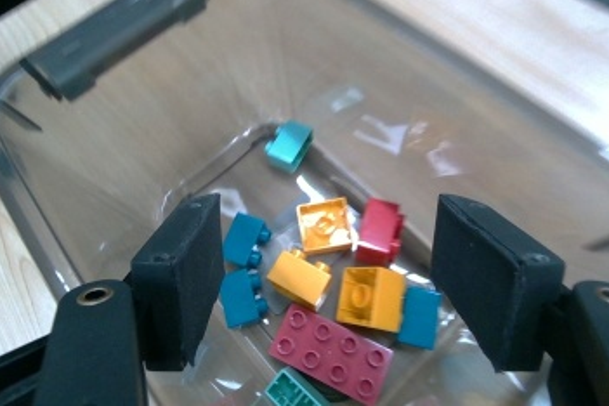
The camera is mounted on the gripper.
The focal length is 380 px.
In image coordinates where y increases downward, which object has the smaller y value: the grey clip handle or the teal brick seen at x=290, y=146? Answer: the grey clip handle
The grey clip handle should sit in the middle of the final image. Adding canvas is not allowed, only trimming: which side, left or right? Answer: right
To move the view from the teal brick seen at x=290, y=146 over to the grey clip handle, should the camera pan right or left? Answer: left
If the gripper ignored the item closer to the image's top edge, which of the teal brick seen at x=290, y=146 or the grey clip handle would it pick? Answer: the teal brick
